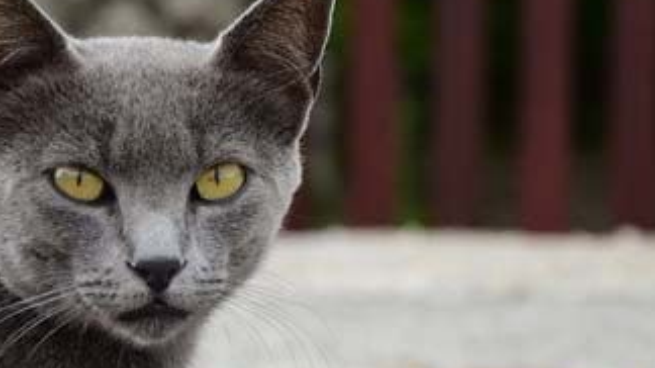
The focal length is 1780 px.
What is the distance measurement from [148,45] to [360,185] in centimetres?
392

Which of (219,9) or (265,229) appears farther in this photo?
(219,9)

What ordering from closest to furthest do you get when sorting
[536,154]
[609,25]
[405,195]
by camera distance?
[536,154], [405,195], [609,25]

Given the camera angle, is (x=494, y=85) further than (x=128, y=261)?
Yes

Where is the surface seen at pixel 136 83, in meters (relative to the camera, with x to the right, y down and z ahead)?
(-0.27, -0.14, 2.49)

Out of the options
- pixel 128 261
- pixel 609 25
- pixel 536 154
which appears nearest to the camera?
pixel 128 261

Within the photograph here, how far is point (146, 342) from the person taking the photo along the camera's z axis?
2431 millimetres

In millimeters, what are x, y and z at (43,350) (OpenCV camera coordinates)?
(-390, 229, 2433)

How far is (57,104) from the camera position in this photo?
2468 millimetres

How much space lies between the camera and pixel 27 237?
2418 mm

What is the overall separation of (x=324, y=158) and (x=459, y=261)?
71.8 inches

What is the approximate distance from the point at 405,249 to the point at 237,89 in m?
3.36

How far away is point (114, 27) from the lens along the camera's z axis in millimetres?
6946

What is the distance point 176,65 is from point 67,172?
9.3 inches

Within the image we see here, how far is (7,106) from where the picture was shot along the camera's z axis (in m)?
2.48

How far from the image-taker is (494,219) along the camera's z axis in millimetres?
9652

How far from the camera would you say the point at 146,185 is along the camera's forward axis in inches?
95.3

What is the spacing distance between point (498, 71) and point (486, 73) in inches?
5.1

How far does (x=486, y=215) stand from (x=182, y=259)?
287 inches

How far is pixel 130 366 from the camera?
2.50 meters

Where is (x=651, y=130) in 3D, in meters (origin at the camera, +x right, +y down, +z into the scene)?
(1.17, -0.19, 6.45)

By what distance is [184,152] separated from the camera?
96.5 inches
